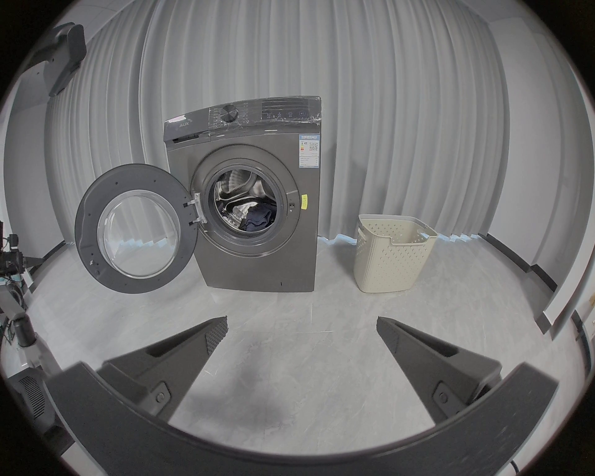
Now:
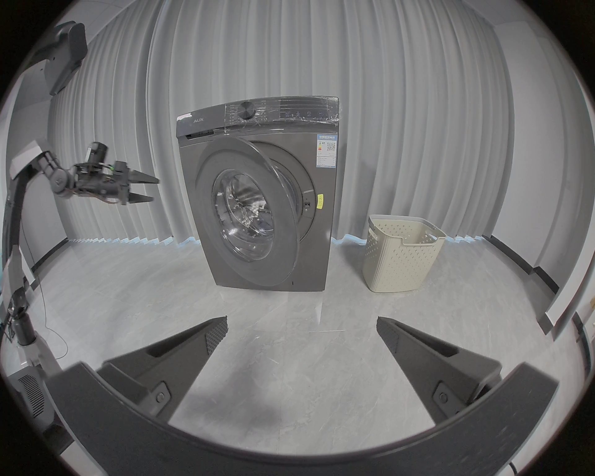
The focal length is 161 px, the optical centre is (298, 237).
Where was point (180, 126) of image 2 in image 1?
[167, 130]
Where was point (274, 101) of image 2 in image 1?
[256, 103]
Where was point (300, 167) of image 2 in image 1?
[283, 168]
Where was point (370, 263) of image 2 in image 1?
[359, 264]
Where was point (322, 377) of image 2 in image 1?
[308, 378]
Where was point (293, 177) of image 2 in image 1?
[277, 178]
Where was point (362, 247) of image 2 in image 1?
[354, 247]
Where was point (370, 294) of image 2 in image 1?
[360, 295]
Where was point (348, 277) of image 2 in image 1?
[338, 278]
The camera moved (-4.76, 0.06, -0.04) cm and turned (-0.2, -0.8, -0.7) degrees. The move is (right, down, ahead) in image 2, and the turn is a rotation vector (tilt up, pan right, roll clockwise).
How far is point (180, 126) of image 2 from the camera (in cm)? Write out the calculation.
Match in image 1: (167, 130)
Lens distortion: too large to triangulate
Depth by eye ~ 43.1 cm
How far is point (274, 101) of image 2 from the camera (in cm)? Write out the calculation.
Match in image 1: (256, 103)
Lens distortion: too large to triangulate
Depth by eye ~ 41.2 cm
